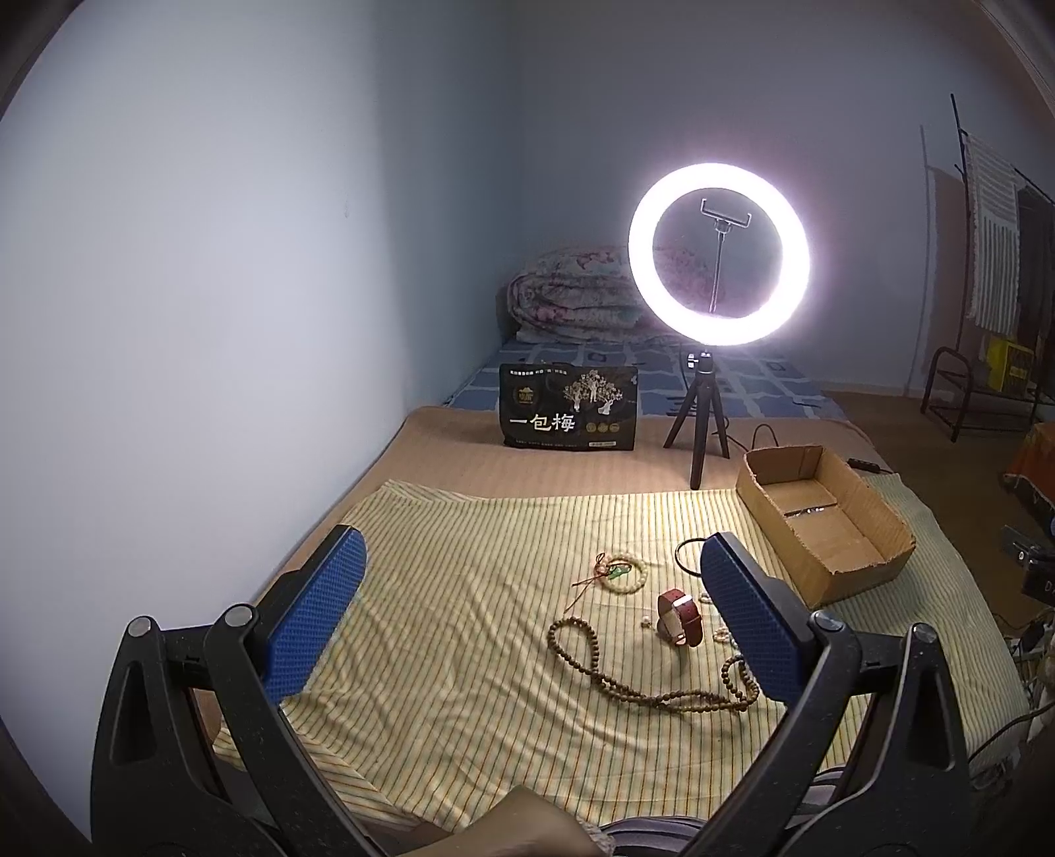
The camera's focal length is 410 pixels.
Prompt: With x increasing rightward, is the step dx from the cardboard box @ (841, 542) to the image centre positive?
[A] yes
[B] no
Response: [B]

Prompt: If this photo were printed on thin paper and viewed from the printed side, on which side would the cardboard box @ (841, 542) be: right or left?
[A] right
[B] left
Response: [A]

